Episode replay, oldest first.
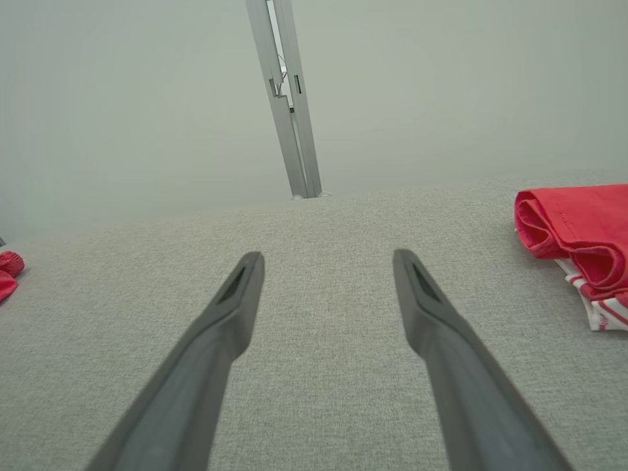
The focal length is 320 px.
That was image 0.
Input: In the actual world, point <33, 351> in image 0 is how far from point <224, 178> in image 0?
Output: Approximately 55.9 centimeters
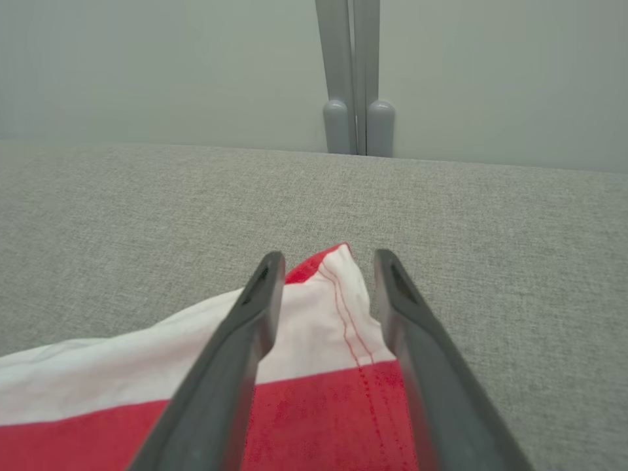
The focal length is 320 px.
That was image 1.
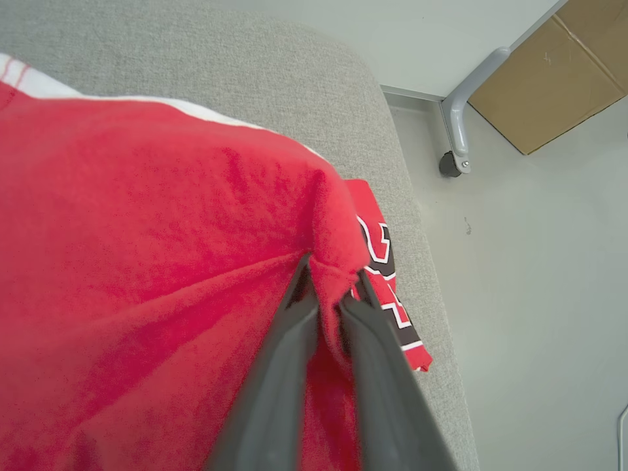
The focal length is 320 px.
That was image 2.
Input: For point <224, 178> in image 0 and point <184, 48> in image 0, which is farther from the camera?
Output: Point <224, 178> in image 0
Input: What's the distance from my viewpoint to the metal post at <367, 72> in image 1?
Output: Approximately 43.2 centimeters
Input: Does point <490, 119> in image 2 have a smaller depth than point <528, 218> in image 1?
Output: No
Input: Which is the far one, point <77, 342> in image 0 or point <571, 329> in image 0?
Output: Point <77, 342> in image 0
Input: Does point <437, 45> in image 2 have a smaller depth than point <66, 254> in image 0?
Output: No
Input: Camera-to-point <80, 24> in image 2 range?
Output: Approximately 19.9 centimeters
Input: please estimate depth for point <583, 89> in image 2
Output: Approximately 73.6 centimeters
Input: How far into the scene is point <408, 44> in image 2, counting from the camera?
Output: Approximately 63.4 centimeters
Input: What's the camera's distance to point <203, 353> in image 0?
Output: Approximately 7.2 centimeters
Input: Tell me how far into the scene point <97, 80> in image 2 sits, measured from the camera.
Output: Approximately 19.0 centimeters
